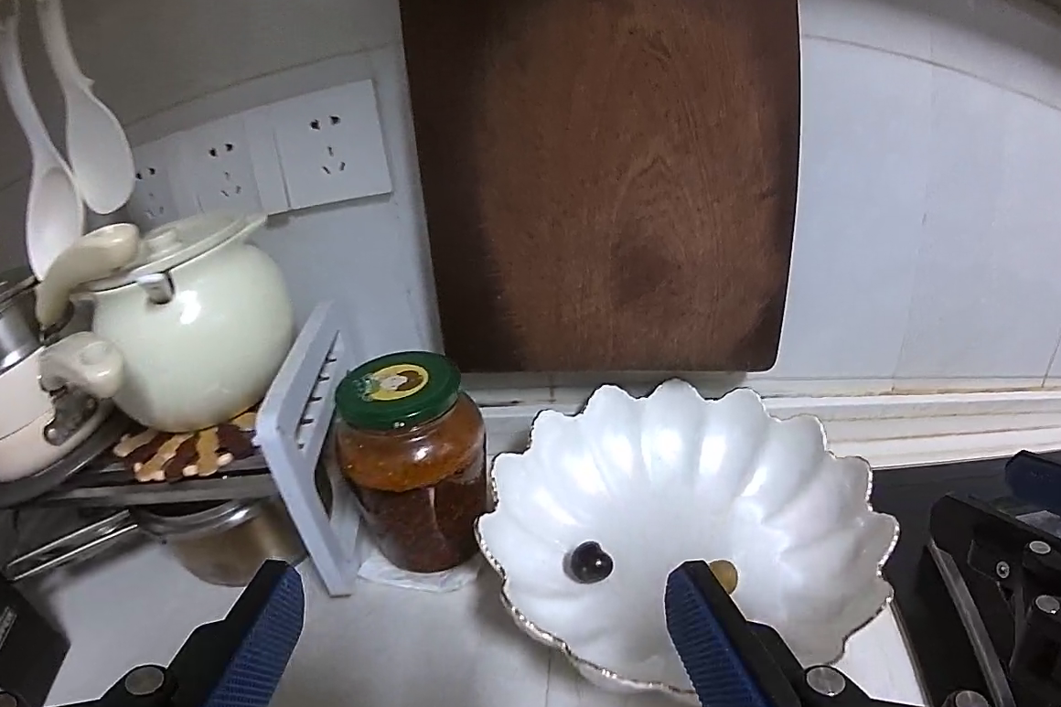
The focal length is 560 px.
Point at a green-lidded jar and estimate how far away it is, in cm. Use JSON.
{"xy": [411, 465], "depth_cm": 34.8}
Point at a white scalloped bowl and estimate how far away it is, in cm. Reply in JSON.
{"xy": [672, 437], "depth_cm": 45.6}
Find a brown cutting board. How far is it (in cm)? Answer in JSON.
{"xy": [602, 118], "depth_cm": 32.7}
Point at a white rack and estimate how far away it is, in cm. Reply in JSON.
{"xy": [307, 437], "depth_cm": 35.1}
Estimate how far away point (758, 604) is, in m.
0.34
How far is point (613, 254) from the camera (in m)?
0.38
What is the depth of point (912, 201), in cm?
34.0
